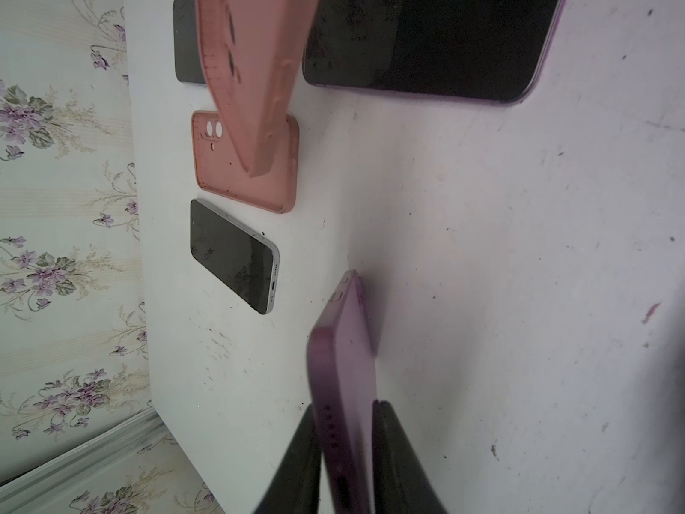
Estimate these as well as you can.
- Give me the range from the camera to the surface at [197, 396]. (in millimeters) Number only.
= 450
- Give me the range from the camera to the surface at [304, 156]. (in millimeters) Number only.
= 228
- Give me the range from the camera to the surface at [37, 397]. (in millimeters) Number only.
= 500
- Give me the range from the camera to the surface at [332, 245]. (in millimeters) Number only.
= 226
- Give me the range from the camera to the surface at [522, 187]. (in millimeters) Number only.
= 141
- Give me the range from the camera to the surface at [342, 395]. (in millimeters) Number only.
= 74
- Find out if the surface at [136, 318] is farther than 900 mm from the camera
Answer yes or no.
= No
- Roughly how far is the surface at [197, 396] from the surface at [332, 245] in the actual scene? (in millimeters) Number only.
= 373
